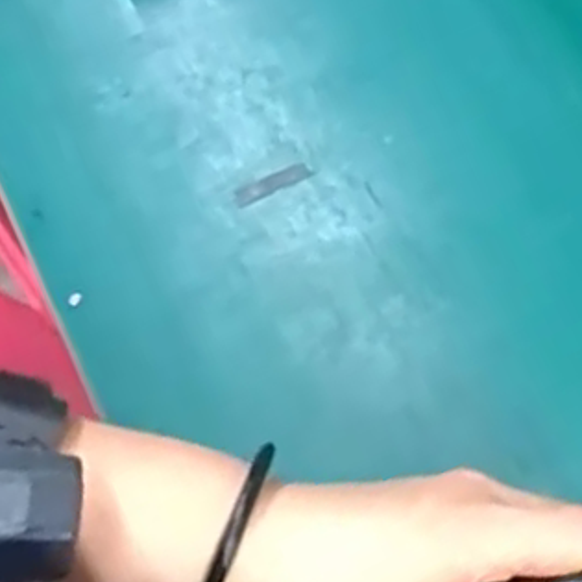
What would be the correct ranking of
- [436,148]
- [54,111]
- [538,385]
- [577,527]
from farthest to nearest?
[54,111]
[436,148]
[538,385]
[577,527]

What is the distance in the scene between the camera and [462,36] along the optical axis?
0.606m

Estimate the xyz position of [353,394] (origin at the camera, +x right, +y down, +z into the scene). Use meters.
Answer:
(0.032, 0.051, 0.558)

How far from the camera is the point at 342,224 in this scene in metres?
0.588

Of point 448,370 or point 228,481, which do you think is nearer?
point 228,481

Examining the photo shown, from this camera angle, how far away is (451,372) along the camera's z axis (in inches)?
21.71

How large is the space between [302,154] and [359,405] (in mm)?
146

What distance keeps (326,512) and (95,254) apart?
0.964 feet

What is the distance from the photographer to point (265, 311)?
58.3 centimetres

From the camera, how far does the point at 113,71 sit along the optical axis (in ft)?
2.151

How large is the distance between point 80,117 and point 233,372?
0.605ft

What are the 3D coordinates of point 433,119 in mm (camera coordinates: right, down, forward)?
(79, -95, 599)

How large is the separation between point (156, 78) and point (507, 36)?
20.8 cm

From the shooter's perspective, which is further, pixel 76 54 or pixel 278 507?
pixel 76 54

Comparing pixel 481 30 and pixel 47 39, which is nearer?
pixel 481 30

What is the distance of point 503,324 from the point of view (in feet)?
1.815

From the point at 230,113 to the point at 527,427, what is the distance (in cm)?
24.5

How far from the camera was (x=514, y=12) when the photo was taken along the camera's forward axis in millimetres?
601

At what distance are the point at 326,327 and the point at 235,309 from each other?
5.0 centimetres

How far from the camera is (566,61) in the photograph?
0.587m

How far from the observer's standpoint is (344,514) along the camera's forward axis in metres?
0.358

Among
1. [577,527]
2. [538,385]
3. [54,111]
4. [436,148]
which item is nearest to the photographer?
[577,527]

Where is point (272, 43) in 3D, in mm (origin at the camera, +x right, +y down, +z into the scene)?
(-11, -145, 633)
